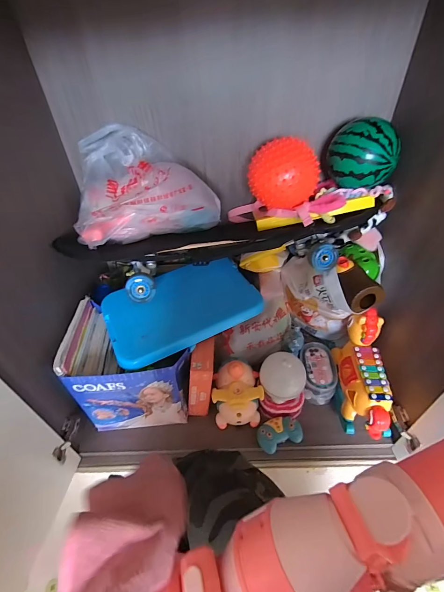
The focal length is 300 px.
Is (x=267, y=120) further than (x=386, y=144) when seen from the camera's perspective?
Yes

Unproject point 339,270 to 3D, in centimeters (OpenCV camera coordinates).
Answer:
(28.6, -6.2, 72.6)

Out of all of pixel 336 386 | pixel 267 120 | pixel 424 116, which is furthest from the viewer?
pixel 336 386

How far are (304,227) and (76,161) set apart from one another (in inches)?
24.21

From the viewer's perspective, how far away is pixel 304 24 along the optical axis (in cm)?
60.9

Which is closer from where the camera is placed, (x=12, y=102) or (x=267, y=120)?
(x=12, y=102)

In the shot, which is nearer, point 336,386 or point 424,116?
point 424,116

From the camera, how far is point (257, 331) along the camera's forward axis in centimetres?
81.8

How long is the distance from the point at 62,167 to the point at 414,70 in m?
0.837

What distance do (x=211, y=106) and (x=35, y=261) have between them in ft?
1.768

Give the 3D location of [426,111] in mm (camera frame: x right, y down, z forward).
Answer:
(423, -380, 612)

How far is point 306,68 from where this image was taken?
2.159 ft

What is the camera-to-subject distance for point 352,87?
68.0 cm

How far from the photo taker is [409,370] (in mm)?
696

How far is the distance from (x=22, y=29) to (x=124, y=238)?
437 millimetres

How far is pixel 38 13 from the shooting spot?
570mm

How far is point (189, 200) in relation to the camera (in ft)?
2.263

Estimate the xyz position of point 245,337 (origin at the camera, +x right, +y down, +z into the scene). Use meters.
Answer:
(0.065, 0.116, 0.820)

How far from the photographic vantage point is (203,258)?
0.712 m

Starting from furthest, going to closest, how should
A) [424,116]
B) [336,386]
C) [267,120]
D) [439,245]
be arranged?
[336,386], [267,120], [424,116], [439,245]

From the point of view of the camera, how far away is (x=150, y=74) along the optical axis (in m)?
0.670

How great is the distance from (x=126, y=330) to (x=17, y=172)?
399 mm
